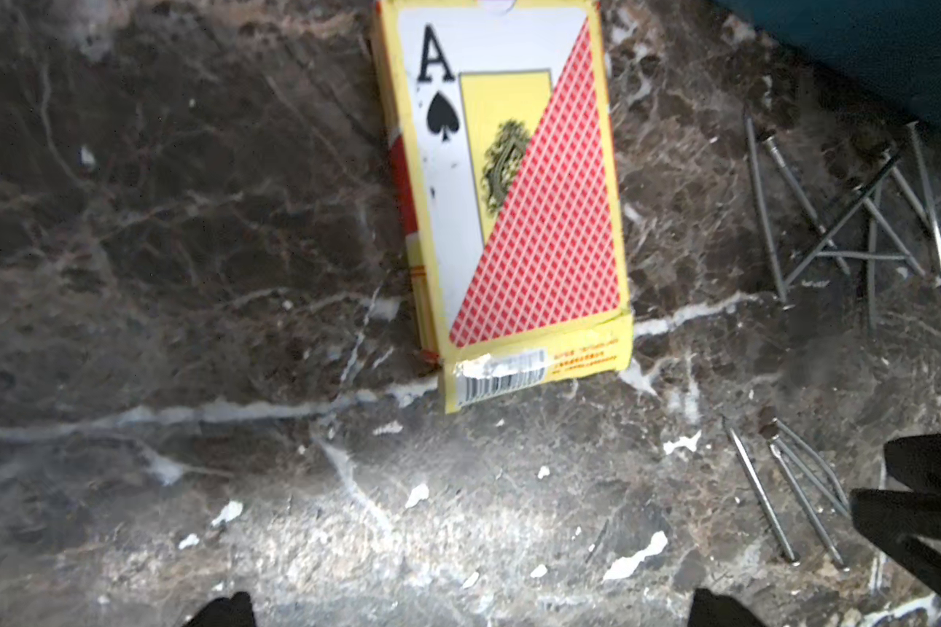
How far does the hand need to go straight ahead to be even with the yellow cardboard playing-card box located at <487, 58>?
The yellow cardboard playing-card box located at <487, 58> is 89 millimeters ahead.

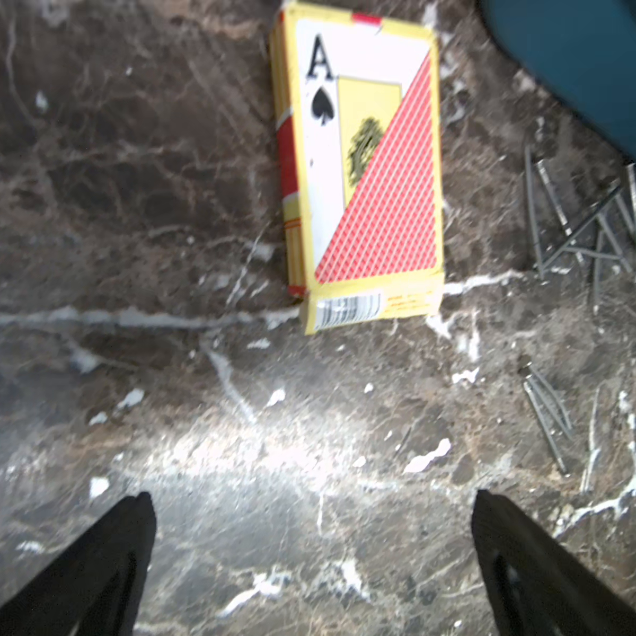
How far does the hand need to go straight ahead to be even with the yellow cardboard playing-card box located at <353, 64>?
The yellow cardboard playing-card box located at <353, 64> is 89 millimeters ahead.

